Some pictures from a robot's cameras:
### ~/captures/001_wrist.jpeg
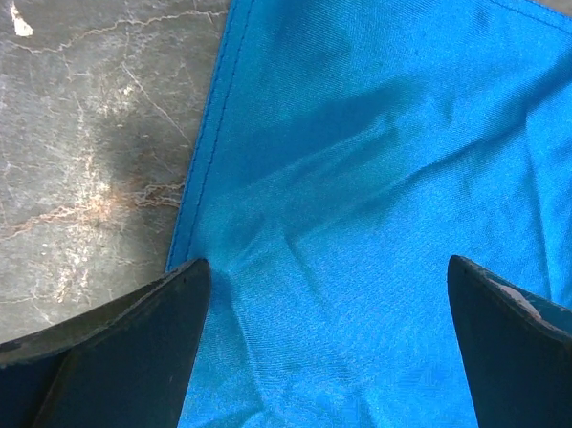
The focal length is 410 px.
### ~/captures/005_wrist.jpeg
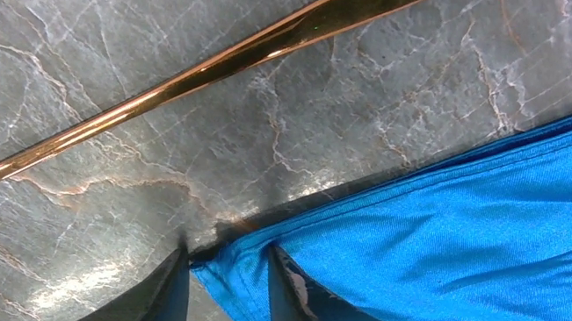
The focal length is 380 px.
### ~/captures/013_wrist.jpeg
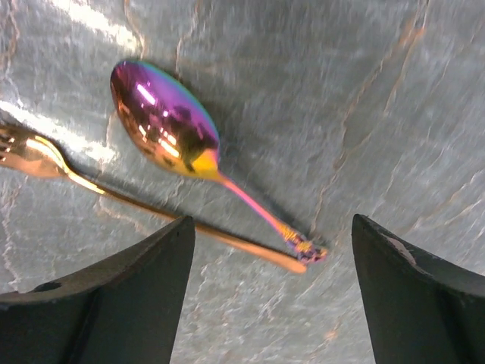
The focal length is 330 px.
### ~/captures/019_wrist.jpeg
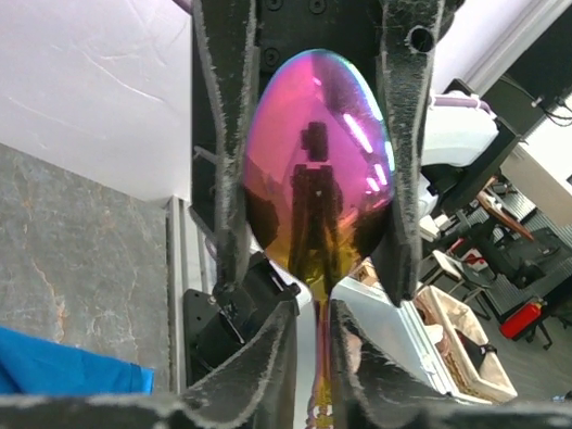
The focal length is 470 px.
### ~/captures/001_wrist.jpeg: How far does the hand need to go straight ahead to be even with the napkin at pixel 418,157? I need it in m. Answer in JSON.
{"result_m": 0.039}

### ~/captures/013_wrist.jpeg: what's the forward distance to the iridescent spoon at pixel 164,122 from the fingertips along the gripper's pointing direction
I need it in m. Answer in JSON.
{"result_m": 0.020}

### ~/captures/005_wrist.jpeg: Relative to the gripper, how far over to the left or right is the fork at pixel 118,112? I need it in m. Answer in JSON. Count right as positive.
{"right_m": -0.031}

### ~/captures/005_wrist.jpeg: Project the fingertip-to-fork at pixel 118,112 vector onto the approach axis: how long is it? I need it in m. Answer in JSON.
{"result_m": 0.011}

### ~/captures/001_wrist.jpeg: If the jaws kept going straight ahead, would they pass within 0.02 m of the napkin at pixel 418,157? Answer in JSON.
{"result": false}

